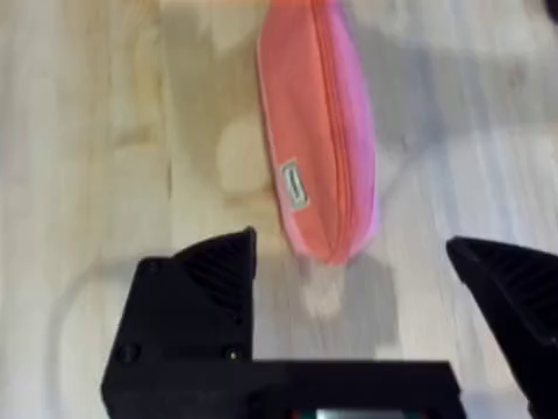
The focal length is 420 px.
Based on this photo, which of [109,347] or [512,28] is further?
[512,28]

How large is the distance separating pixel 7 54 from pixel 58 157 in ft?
0.35

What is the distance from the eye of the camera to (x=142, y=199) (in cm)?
35.2

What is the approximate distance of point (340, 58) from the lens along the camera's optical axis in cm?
28.6

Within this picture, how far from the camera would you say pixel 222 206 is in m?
0.36

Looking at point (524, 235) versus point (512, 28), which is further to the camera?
point (512, 28)

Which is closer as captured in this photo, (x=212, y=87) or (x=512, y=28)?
(x=212, y=87)

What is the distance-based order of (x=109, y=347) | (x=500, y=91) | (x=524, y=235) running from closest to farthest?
(x=109, y=347), (x=524, y=235), (x=500, y=91)

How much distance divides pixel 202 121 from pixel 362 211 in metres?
0.17

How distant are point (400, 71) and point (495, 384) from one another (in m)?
0.28

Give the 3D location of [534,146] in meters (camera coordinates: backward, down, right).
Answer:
(-0.402, -0.058, 0.234)

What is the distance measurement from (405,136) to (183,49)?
0.22 meters

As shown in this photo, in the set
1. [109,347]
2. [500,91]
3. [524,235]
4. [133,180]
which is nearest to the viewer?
[109,347]

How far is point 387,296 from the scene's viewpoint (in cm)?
35.9

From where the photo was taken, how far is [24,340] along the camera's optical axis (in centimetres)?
32.3

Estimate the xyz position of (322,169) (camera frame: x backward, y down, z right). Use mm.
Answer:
(-302, -28, 31)

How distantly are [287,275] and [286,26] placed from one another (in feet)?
0.63

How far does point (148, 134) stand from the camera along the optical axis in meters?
0.36

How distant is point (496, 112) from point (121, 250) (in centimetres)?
35.9

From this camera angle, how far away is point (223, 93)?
37.8 centimetres

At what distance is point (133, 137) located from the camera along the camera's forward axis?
36.1 cm

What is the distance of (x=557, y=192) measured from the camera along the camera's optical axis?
0.40 meters

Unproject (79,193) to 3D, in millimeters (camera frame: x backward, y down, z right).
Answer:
(-348, -13, -167)
